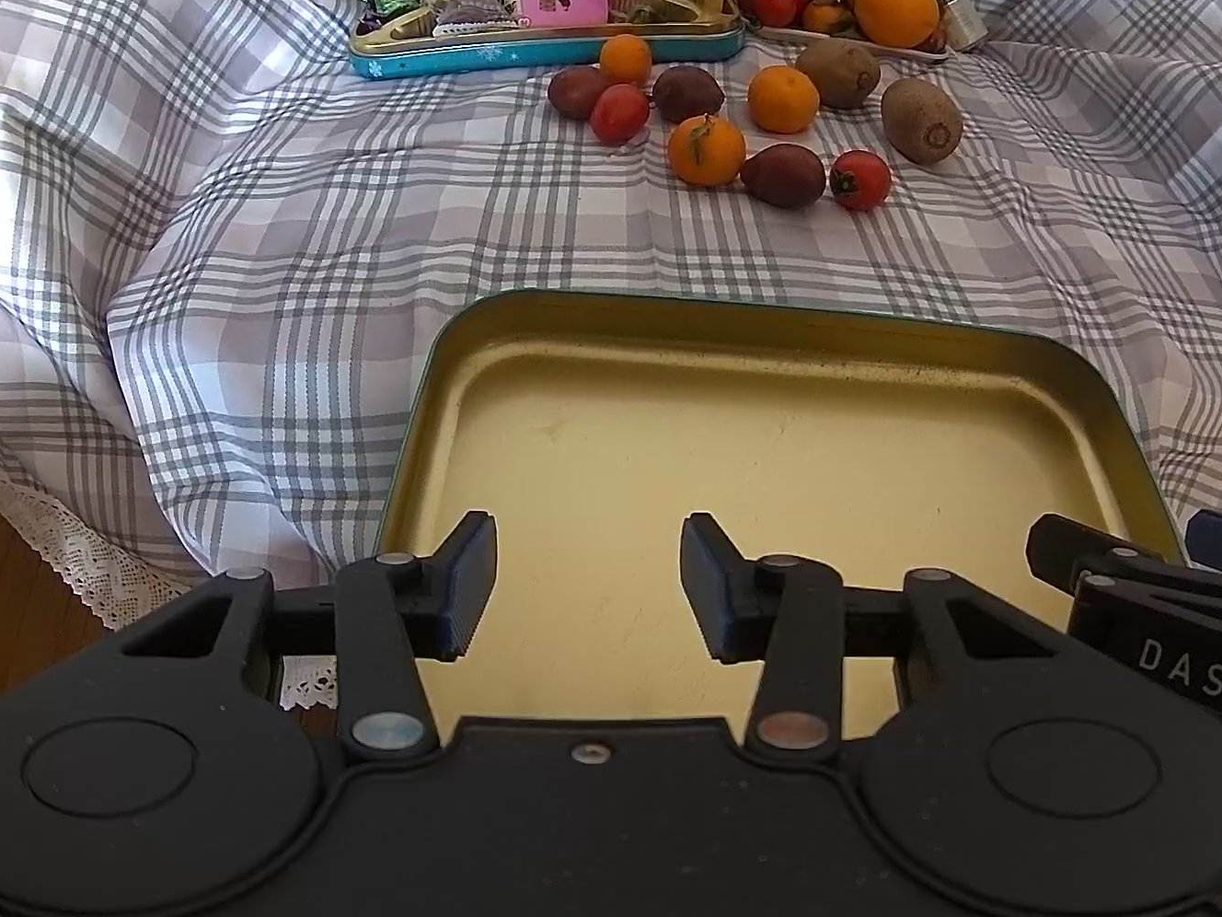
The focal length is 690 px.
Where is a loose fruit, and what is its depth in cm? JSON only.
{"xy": [708, 151], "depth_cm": 34.1}
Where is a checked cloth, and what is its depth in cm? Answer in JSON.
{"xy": [312, 248], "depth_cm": 33.2}
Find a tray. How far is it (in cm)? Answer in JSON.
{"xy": [772, 358], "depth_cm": 29.4}
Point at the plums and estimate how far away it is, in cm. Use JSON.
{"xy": [783, 176], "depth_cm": 33.3}
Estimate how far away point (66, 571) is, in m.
0.39
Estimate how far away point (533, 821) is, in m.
0.05
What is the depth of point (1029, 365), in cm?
28.3
